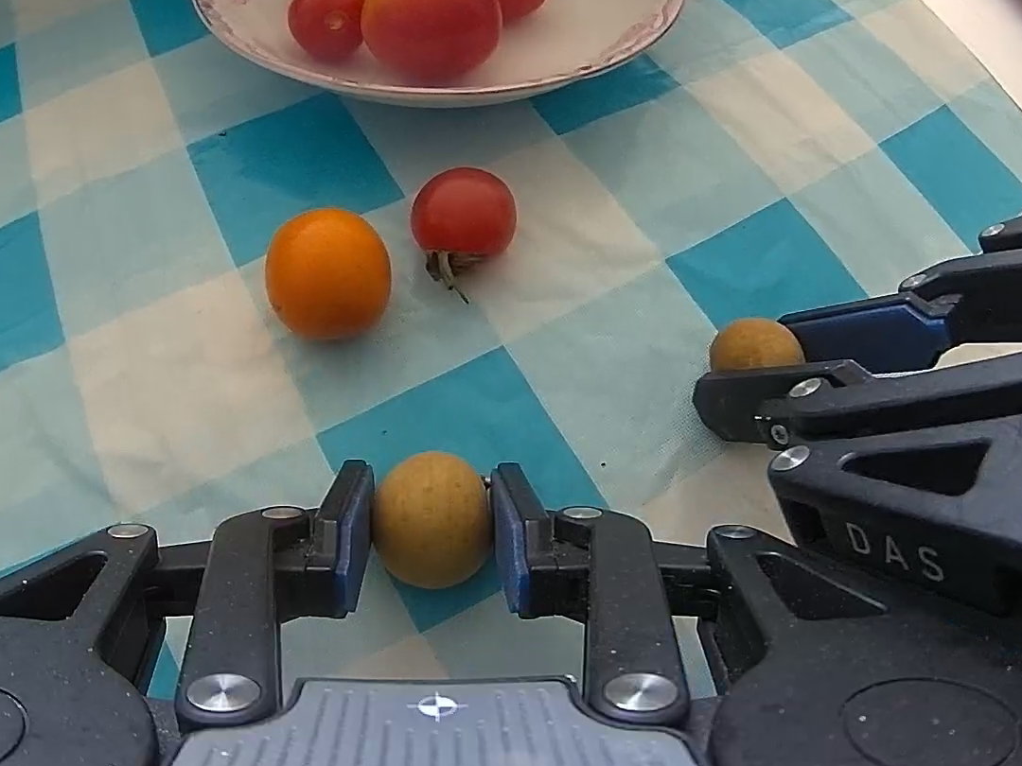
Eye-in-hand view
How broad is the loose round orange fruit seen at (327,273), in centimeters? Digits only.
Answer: 3.2
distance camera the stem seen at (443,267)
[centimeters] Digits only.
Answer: 18.8
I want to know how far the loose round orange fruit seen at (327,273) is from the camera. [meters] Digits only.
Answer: 0.168
